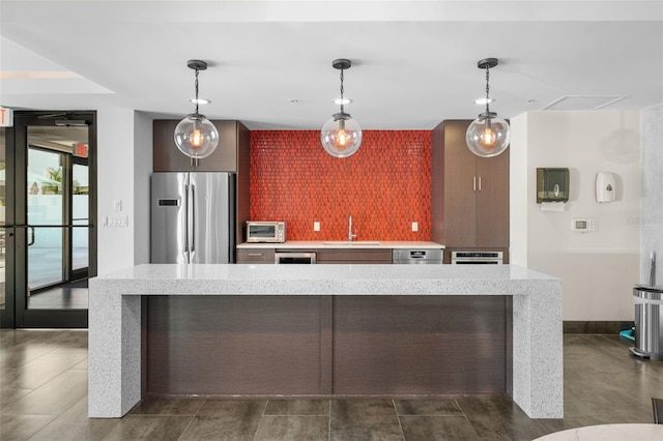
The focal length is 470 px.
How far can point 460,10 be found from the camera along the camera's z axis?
8.84ft

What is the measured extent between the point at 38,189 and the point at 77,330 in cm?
161

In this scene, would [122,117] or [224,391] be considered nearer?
[224,391]

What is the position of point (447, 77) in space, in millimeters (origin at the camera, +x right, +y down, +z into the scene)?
(919, -1142, 3762)

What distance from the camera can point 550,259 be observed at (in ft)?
16.7

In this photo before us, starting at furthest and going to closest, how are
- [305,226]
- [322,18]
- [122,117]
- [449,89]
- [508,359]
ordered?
[305,226] → [122,117] → [449,89] → [508,359] → [322,18]

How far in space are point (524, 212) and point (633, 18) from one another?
2720 mm

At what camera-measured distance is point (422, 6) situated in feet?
8.80

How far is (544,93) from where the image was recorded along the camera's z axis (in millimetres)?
4238

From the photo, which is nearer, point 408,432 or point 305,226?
point 408,432

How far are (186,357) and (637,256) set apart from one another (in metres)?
4.72

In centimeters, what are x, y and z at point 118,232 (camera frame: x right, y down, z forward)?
(-227, 13, 505)

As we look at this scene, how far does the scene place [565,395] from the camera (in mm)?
3346

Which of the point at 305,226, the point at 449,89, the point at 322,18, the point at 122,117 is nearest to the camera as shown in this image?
the point at 322,18

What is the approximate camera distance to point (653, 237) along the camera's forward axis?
193 inches

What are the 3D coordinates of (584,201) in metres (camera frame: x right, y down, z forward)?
(2.73, -0.21, 5.10)

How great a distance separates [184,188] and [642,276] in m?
5.12

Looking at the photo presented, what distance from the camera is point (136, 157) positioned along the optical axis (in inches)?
201

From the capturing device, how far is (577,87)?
13.3 feet

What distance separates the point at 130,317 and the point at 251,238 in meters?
2.70

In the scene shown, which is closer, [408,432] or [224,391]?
[408,432]

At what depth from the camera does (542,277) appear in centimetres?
299

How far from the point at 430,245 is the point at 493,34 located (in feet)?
9.93
